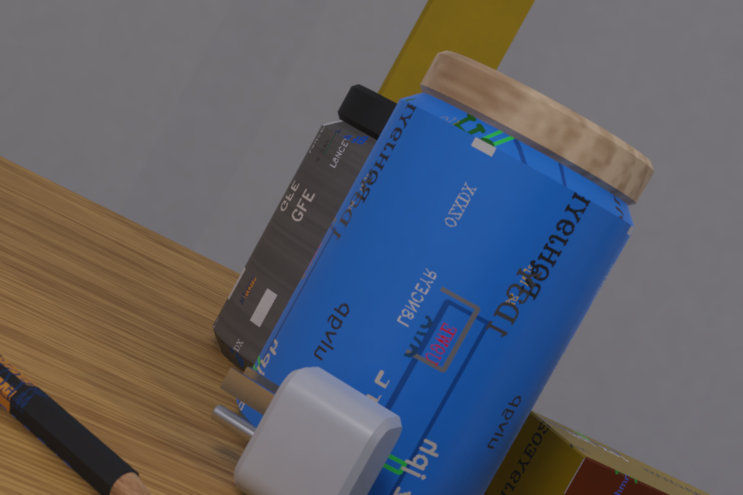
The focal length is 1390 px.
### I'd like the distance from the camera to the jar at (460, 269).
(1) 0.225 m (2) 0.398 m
(2)

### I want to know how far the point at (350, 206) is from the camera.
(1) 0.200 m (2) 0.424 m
(2)

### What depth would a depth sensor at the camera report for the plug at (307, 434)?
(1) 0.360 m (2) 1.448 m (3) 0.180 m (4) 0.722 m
(1)

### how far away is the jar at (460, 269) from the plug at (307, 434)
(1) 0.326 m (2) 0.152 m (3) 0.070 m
(3)

